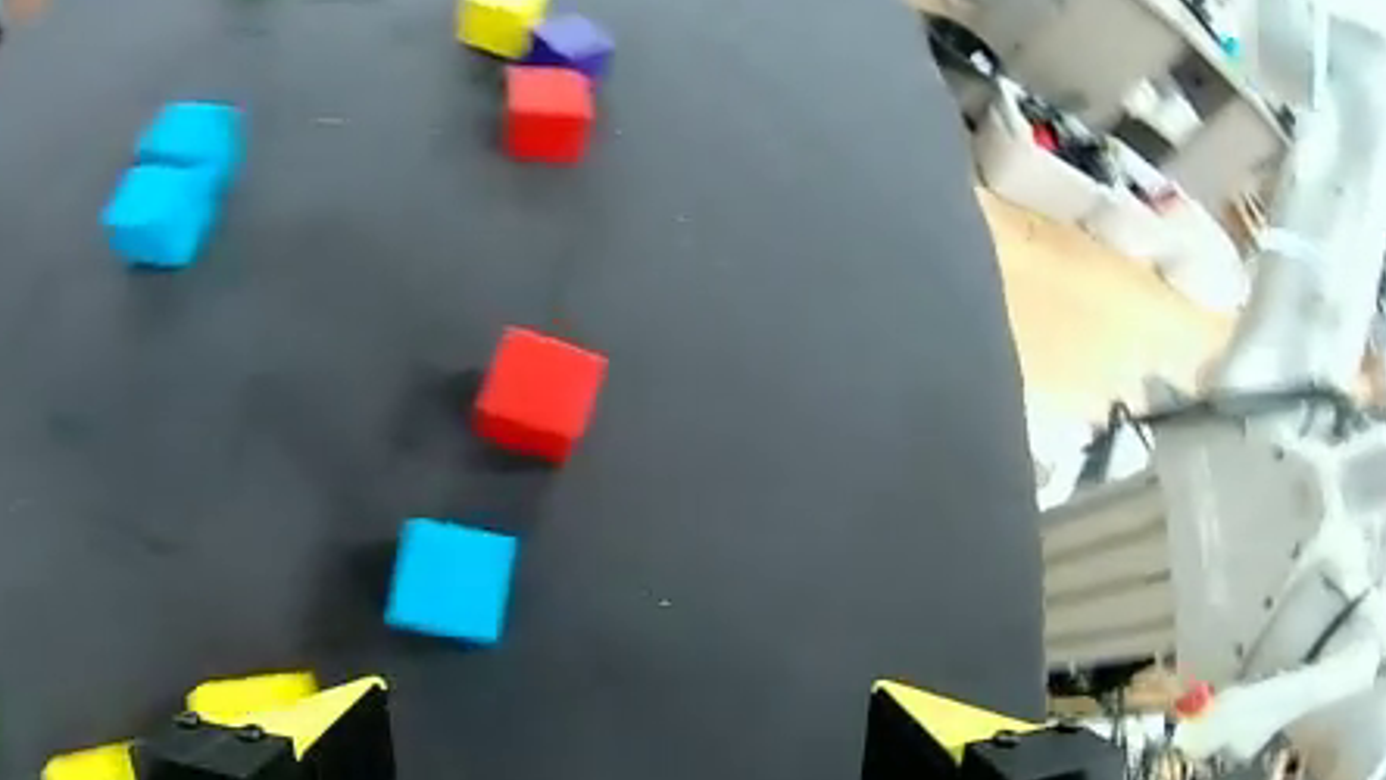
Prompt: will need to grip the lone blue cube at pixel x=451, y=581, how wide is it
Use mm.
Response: 33 mm

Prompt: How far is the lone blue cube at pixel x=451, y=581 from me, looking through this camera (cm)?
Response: 17.3 cm

